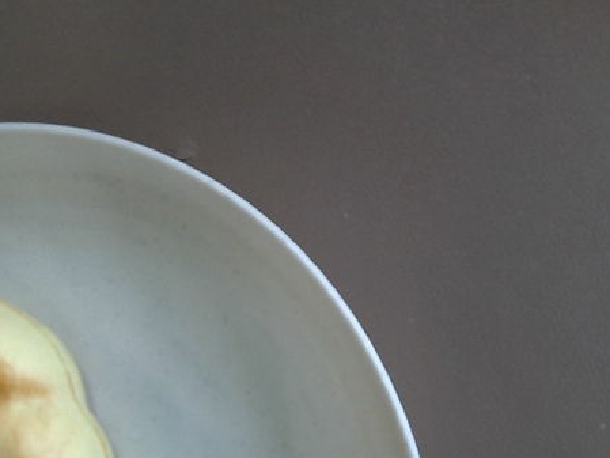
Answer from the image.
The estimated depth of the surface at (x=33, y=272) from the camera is 17.2 centimetres.
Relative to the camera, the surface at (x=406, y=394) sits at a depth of 15.8 centimetres.
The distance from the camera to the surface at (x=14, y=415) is 15.4 centimetres.
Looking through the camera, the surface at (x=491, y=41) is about 15.9 centimetres away.
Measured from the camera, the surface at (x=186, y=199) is 16.2 centimetres away.
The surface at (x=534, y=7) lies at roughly 15.8 centimetres from the camera.
